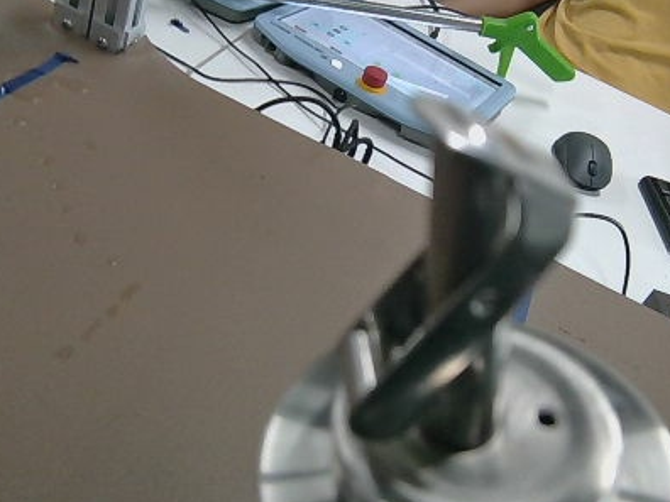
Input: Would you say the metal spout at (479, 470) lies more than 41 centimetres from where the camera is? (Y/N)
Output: N
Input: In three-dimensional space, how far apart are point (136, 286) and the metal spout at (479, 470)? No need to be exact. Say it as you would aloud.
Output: Thirty-three centimetres
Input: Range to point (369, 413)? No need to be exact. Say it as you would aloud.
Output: Eighteen centimetres
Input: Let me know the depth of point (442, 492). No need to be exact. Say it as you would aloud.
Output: Seventeen centimetres
